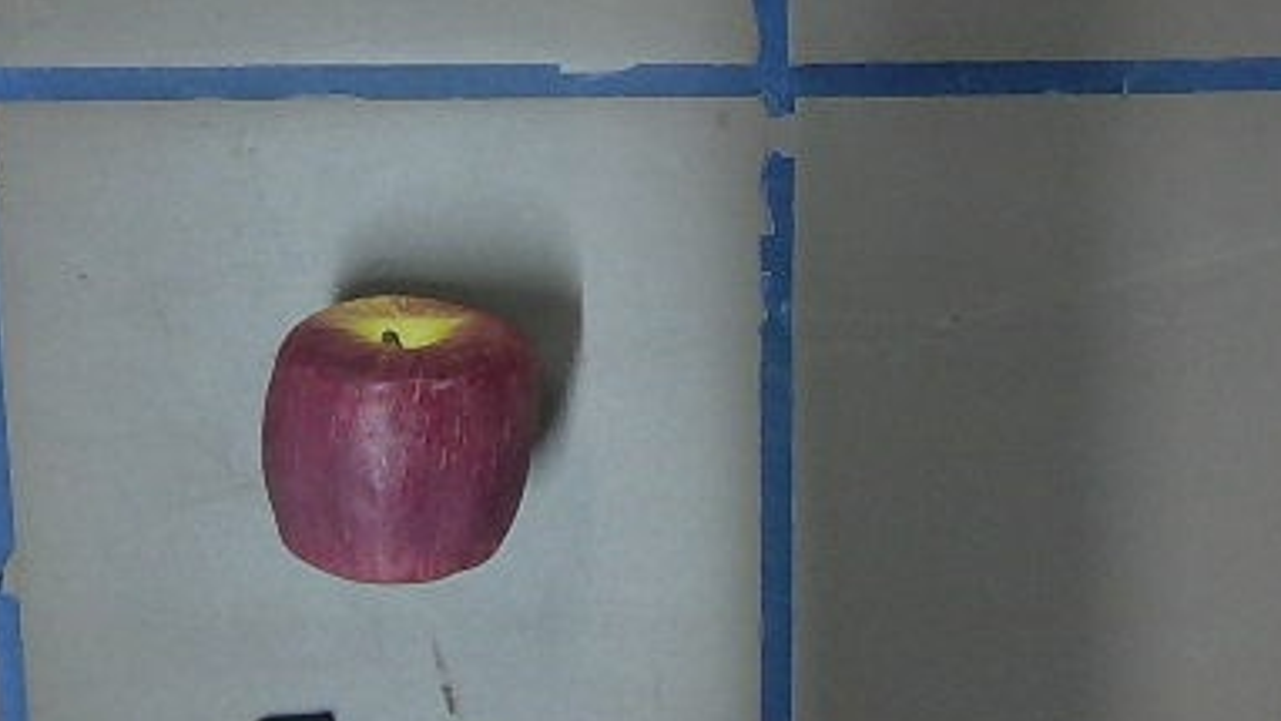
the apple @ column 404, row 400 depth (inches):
15.9
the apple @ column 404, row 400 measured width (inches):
2.8
